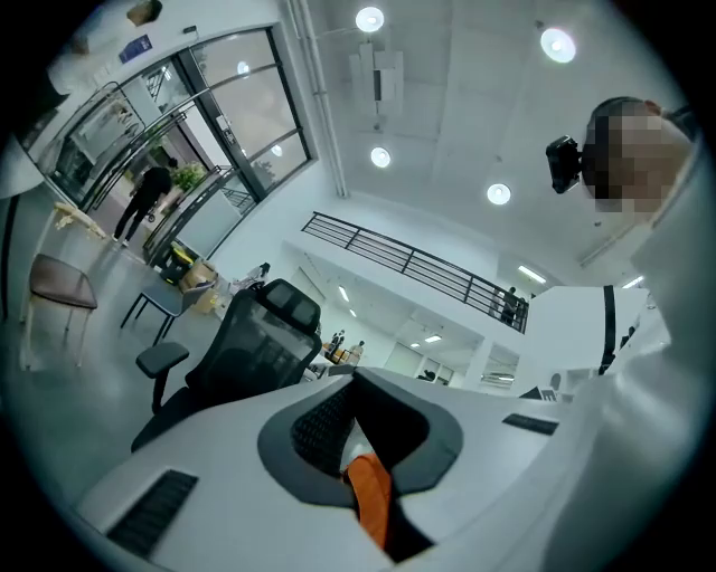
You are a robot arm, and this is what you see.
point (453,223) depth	4.13 metres
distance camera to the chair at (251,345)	0.74 metres
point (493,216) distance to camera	3.72 metres
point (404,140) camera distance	3.50 metres
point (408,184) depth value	4.48 metres
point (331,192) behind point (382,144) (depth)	1.17 metres
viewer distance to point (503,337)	2.83 metres
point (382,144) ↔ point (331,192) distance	2.12 metres
